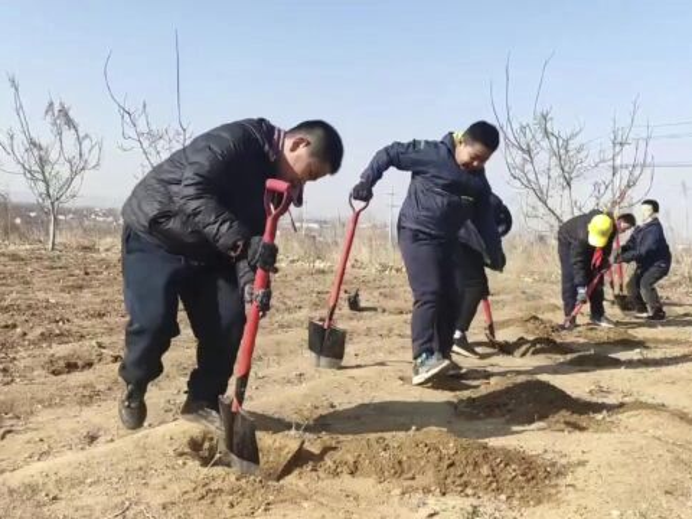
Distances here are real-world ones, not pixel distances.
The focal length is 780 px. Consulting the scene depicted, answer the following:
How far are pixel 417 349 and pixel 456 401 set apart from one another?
431mm

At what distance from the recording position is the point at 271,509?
289 centimetres

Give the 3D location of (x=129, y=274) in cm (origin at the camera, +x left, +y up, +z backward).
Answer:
(100, -7, -357)

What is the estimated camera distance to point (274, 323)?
25.2 ft

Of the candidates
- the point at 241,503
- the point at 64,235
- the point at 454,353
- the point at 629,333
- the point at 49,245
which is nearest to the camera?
the point at 241,503

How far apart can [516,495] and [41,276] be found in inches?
372

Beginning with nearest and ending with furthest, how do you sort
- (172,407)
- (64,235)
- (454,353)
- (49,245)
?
1. (172,407)
2. (454,353)
3. (49,245)
4. (64,235)

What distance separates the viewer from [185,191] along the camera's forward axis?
10.8 feet

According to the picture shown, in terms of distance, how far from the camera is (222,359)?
3.78m

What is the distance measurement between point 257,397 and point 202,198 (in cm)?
182

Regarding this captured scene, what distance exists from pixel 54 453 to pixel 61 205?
17.8 metres

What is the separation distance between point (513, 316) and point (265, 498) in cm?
678

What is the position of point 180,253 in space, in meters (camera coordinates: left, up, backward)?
(0.75, 0.03, -3.50)

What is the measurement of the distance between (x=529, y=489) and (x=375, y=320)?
5.17 metres

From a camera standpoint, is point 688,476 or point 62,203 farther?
point 62,203

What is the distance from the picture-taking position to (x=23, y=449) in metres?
3.72

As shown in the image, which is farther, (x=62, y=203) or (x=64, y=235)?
(x=64, y=235)

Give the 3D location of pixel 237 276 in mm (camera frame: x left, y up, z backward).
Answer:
(507, -77, -3622)

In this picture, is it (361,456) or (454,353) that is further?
(454,353)

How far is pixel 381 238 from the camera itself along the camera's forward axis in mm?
20511

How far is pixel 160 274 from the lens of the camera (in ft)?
11.5

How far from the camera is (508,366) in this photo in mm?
6159

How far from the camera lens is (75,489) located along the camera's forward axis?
3.04 meters
